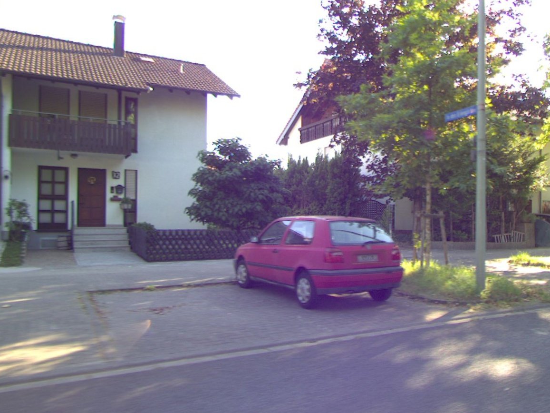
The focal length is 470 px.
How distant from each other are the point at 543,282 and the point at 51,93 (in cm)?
1658

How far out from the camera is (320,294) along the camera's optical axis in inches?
323

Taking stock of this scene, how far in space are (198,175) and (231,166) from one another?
132 cm

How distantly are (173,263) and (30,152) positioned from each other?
7.98 metres

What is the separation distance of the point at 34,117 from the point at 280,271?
38.3 ft

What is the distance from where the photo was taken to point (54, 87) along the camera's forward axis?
57.2 feet

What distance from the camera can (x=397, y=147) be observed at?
390 inches

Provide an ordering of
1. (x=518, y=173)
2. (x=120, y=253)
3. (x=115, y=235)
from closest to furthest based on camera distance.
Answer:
(x=120, y=253) → (x=115, y=235) → (x=518, y=173)

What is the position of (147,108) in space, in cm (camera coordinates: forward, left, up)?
(1867, 489, 365)

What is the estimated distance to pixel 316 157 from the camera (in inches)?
1003

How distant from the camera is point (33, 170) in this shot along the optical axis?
17039 mm

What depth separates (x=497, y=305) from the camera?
724 centimetres

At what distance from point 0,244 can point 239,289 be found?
930 cm

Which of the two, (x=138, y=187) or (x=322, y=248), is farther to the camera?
(x=138, y=187)

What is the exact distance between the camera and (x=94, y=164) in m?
17.8

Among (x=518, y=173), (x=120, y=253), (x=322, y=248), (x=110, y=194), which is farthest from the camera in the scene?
(x=518, y=173)

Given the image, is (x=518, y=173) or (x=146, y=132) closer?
(x=146, y=132)

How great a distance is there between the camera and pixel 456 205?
1903 cm

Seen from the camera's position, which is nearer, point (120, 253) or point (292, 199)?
point (120, 253)

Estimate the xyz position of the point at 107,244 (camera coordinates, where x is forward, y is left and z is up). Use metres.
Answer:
(15.93, 5.49, -1.22)

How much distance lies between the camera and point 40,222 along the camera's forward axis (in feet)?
56.2

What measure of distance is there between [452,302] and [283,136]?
1118 inches

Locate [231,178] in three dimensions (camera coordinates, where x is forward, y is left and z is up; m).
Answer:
(15.56, 1.39, 0.90)
